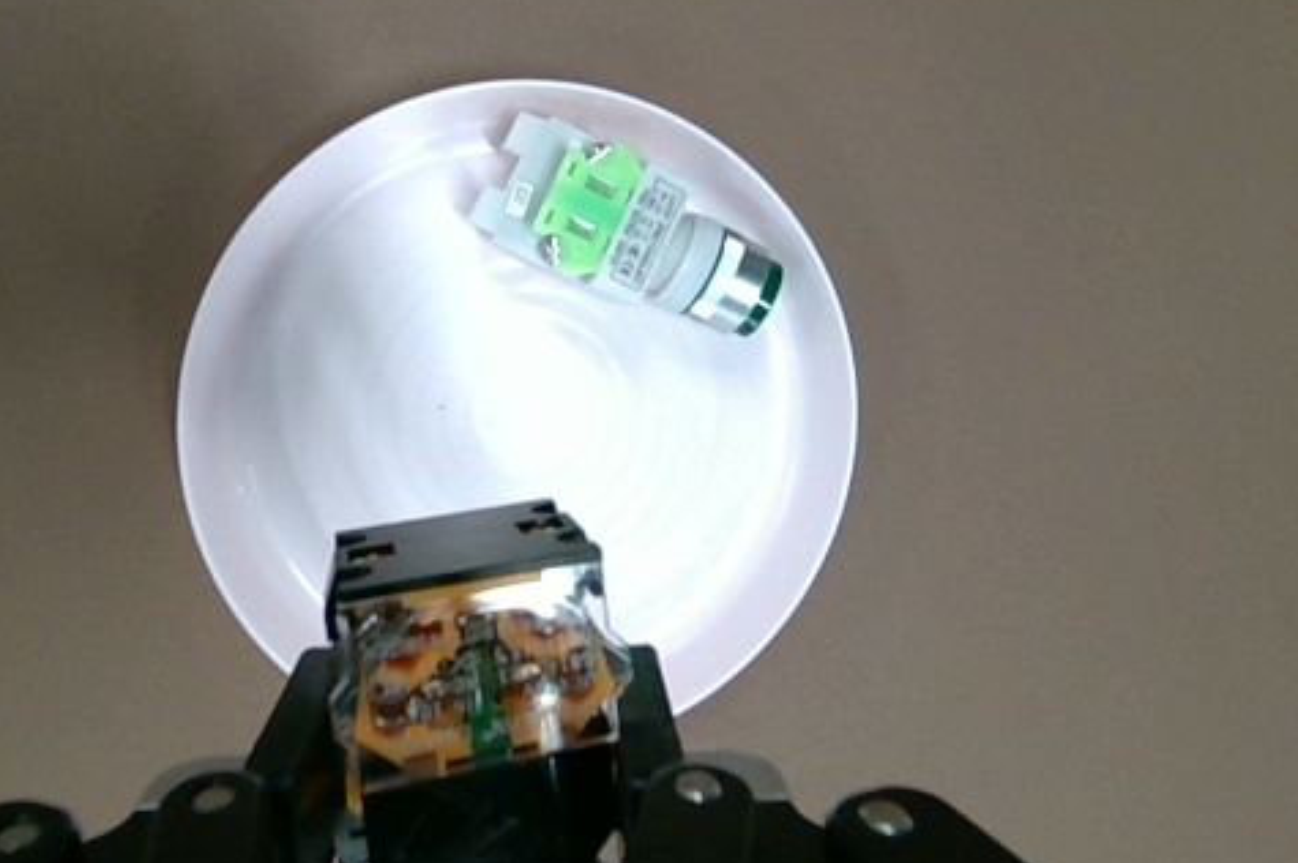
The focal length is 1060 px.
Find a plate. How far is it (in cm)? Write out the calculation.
Position in the image: (381, 367)
Edges: (186, 349), (854, 422)
Apparent size = sqrt((854 - 186)^2 + (422 - 349)^2) = 672 px
Physical size: about 18.3 cm
Depth = focal length * physical size / apparent size = 1060 * 18.3 / 672 = 28.9 cm
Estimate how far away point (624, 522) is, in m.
0.305
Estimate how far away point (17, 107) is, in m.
0.277
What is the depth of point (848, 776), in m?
0.325
